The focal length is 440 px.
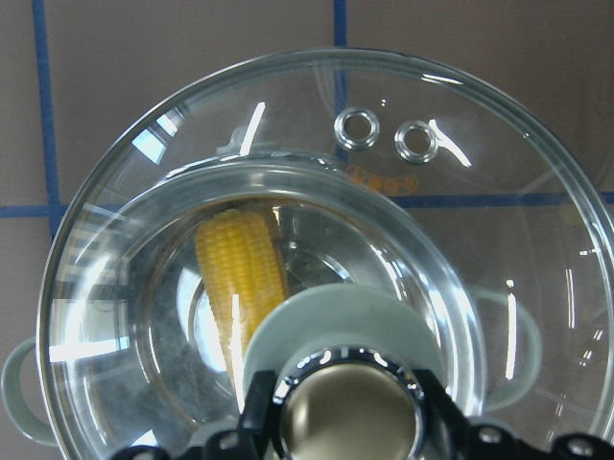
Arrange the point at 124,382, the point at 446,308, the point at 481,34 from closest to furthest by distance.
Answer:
the point at 124,382, the point at 446,308, the point at 481,34

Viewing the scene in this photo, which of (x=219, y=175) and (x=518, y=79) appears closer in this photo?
(x=219, y=175)

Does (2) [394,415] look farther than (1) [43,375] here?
No

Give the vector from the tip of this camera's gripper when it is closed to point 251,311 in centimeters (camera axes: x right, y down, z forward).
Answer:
(-4.5, -1.3, 8.7)

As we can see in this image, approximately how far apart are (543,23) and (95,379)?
39.6cm

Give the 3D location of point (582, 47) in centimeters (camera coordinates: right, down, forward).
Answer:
(21.7, -14.5, 35.4)

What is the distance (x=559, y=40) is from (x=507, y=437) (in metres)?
0.351

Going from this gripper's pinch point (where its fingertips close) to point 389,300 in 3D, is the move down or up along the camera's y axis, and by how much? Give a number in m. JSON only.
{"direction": "up", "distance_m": 0.033}

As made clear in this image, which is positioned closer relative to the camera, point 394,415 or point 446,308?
point 394,415

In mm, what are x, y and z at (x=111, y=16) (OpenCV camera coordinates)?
(-161, -169, 354)

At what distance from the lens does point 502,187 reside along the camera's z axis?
0.340 meters

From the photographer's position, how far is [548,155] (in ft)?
0.635

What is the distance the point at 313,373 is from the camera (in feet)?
0.438

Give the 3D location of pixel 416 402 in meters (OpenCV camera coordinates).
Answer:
(0.031, 0.052, 0.132)

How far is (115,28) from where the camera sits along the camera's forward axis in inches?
13.99

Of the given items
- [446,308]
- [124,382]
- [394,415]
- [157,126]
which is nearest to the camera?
[394,415]

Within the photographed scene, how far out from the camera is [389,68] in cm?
19.4

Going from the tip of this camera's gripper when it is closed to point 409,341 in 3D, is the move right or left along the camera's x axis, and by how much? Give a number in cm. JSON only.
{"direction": "right", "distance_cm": 2.3}

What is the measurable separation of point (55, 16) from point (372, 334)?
0.368 metres

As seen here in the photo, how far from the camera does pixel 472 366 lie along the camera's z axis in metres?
0.234

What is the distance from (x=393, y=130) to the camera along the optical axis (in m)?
0.240

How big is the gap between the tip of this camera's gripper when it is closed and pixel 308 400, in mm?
31

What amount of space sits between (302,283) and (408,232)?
6.4 centimetres

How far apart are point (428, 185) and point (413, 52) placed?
0.388ft

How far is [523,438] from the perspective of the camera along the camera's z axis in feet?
1.071

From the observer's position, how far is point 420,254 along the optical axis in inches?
9.48

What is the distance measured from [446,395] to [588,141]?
31.8cm
